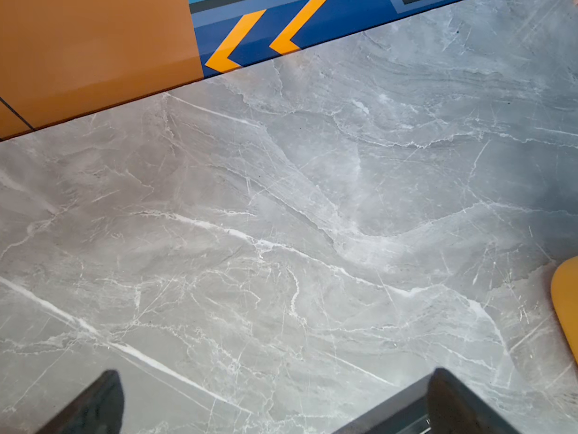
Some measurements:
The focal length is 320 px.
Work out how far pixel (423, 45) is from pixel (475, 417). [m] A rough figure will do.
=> ~0.44 meters.
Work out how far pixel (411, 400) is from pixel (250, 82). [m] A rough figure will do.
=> ~0.35 meters.
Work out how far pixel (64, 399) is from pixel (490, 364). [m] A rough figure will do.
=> ~0.37 meters.
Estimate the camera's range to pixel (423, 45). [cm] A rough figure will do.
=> ~41 centimeters.
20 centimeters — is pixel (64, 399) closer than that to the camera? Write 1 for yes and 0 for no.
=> 0
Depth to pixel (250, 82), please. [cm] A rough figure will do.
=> ~37 centimeters.
